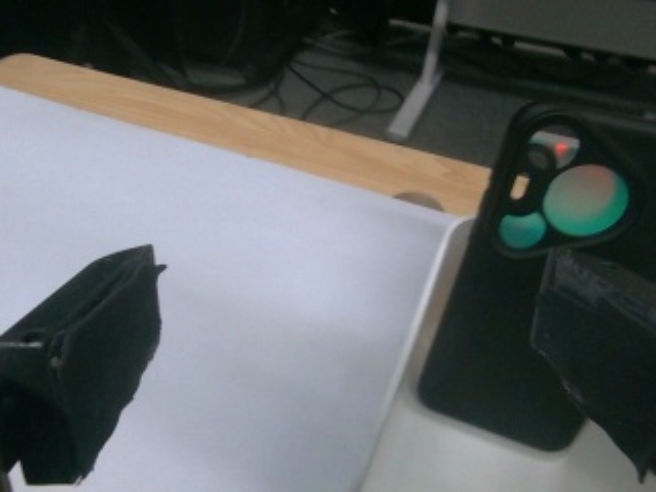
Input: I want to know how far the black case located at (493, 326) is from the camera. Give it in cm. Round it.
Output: 22cm
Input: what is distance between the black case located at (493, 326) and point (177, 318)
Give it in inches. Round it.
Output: 7in
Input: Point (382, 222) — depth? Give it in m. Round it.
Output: 0.35m
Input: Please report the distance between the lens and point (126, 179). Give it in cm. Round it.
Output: 37cm
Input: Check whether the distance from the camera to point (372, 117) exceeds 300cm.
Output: no
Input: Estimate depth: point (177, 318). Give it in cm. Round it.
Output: 28cm
